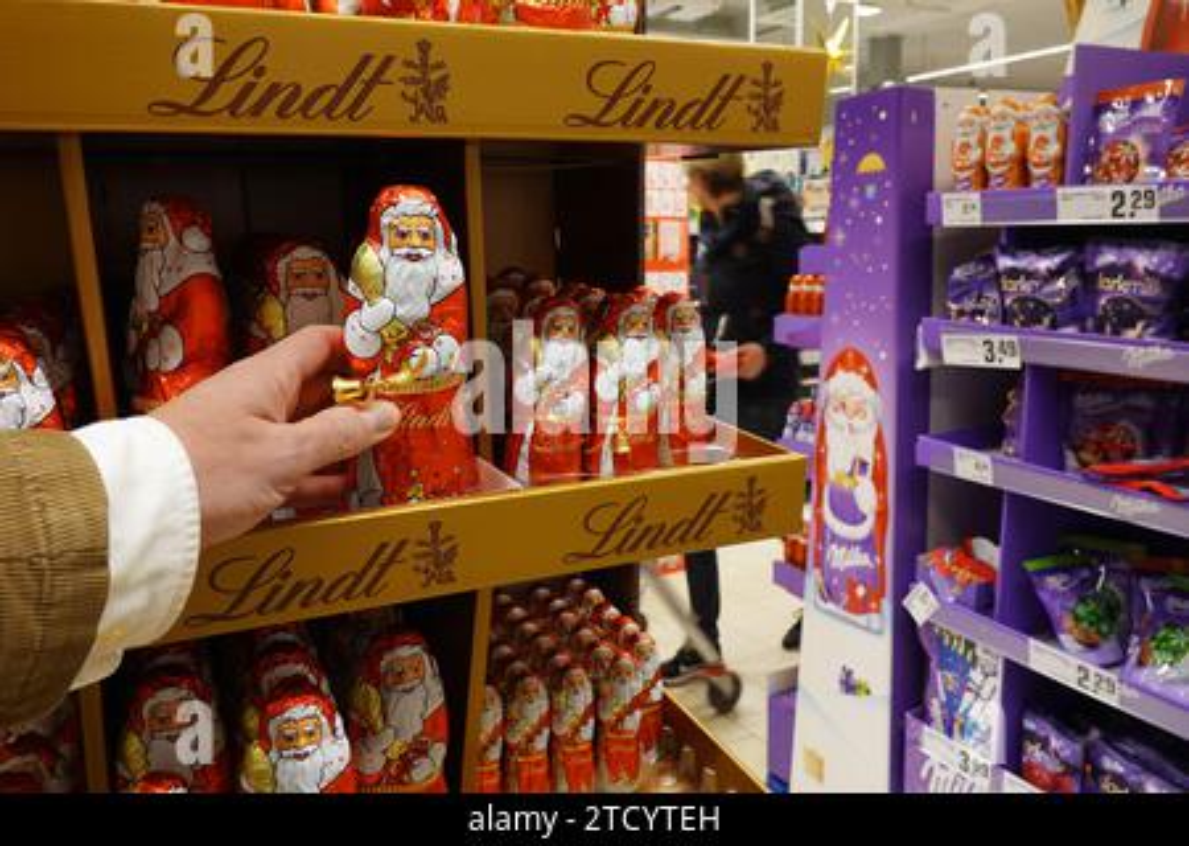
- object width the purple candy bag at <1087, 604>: 0.1 metres
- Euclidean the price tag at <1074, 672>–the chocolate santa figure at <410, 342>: 0.8 metres
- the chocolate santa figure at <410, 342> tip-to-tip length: 0.2 metres
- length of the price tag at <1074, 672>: 0.1 metres
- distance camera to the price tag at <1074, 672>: 1.5 metres
